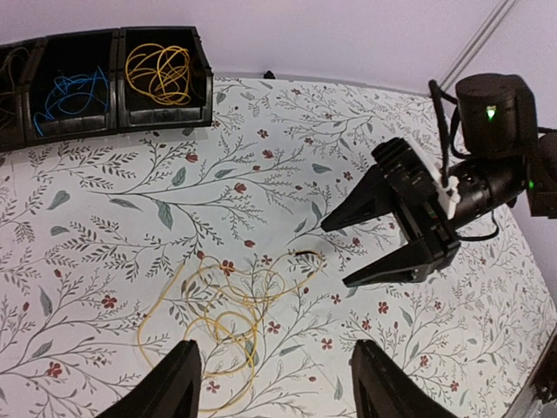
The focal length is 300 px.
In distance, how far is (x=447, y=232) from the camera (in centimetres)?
21.4

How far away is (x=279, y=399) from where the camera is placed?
0.816 ft

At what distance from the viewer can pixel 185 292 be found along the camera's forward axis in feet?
0.913

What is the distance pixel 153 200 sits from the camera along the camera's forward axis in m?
0.318

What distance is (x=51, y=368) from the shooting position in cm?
19.1

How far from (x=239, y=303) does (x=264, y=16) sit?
441 mm

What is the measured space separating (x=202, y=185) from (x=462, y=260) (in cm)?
43.4

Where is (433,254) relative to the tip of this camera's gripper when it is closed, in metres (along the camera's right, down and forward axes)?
(0.122, -0.013, 0.113)

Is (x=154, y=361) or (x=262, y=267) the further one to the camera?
(x=262, y=267)

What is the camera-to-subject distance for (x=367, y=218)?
29.2 cm

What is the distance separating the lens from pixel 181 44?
0.406 m

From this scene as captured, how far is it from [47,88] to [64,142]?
9.6 centimetres

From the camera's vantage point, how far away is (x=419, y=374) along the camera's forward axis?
11.94 inches

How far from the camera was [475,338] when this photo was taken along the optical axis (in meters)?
0.358

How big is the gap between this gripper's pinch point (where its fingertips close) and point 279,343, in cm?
20.7

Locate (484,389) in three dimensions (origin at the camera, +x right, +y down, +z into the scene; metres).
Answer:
(0.318, 0.282, 0.314)

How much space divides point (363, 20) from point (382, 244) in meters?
0.432

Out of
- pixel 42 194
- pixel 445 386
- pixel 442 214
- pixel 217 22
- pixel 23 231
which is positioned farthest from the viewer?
pixel 217 22

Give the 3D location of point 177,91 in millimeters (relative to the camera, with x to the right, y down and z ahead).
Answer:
(-147, -169, 402)

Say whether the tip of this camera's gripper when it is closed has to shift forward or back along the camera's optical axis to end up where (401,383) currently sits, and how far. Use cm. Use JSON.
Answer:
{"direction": "back", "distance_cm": 3.0}

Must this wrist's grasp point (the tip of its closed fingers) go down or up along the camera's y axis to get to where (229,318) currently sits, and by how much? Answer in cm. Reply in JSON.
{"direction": "down", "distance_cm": 6.1}

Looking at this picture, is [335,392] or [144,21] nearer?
[335,392]

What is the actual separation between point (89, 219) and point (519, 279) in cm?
76.0

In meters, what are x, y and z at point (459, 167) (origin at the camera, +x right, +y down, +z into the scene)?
(0.171, -0.035, 0.239)

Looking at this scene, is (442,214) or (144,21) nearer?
(442,214)

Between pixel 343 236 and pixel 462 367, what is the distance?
0.888 feet

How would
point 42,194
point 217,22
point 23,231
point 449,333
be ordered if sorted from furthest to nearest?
point 217,22, point 449,333, point 42,194, point 23,231
